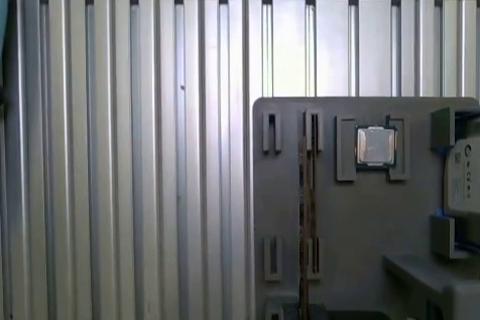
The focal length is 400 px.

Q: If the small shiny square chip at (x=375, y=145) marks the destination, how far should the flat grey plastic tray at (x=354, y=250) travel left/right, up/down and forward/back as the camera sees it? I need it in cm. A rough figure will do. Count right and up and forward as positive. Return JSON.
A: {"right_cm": 2, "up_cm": 9, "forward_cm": -1}
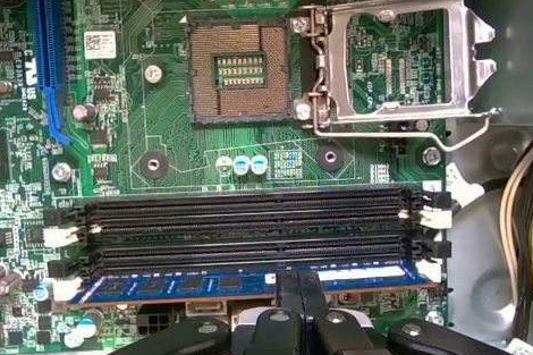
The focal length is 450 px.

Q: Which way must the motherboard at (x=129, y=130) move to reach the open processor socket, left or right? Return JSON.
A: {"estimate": "right"}
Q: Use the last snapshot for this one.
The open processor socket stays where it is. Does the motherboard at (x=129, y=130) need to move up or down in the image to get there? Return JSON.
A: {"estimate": "up"}
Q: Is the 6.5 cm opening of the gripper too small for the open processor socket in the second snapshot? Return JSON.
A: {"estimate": false}
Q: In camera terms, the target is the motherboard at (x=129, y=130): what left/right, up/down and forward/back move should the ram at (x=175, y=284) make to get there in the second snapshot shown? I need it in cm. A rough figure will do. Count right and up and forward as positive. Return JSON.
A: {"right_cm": -2, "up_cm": 6, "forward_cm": 1}
